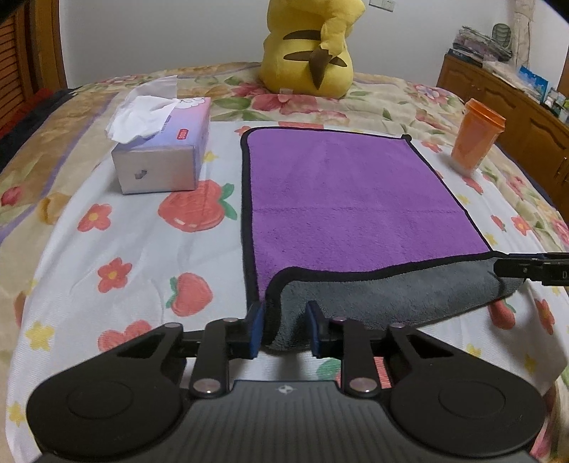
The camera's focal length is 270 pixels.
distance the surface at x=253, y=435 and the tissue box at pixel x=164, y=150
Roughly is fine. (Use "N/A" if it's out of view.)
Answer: Around 25 cm.
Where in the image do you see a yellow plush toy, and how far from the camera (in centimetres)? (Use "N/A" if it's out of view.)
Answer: x=309, y=46, 47 cm
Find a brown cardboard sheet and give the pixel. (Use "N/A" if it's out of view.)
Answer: N/A
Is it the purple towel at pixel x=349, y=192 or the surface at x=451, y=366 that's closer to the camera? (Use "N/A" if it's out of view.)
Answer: The surface at x=451, y=366, it seems.
